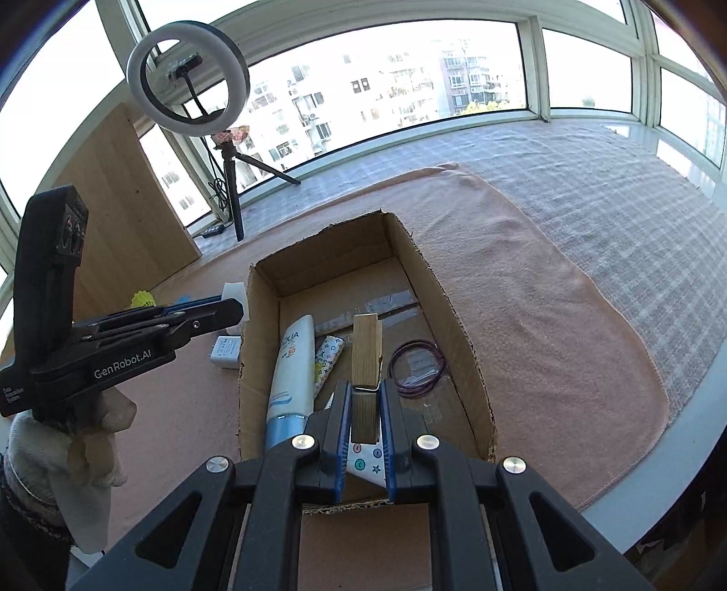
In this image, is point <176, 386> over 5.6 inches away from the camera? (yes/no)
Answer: yes
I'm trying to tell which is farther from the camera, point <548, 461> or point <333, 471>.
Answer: point <548, 461>
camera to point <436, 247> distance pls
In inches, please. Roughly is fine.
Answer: 13 inches
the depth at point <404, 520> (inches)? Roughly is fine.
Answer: 7 inches
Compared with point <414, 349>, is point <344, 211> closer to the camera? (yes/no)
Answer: no
